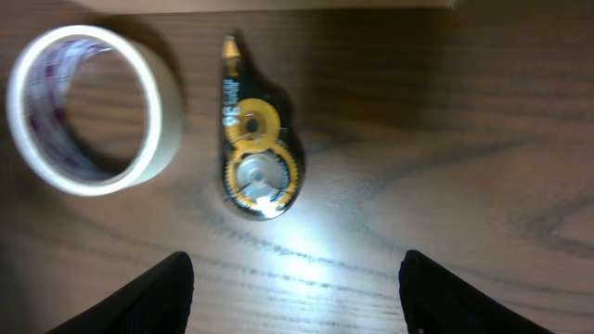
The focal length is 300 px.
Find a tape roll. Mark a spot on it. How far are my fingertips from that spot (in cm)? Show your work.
Where the fingertips would meet: pixel (293, 276), depth ≈ 9.5 cm
Tape roll: pixel (50, 59), depth ≈ 16.3 cm
Forward = object depth − fingertip depth = 16.3 − 9.5 = 6.8 cm
Right of the fingertips ≈ -13.3 cm
Down from the fingertips ≈ -9.3 cm
Straight-line distance = √(forward² + right² + down²) = √(6.8² + (-13.3)² + (-9.3)²) = 17.6 cm
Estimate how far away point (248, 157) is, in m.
0.16
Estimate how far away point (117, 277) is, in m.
0.20
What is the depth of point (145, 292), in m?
0.07
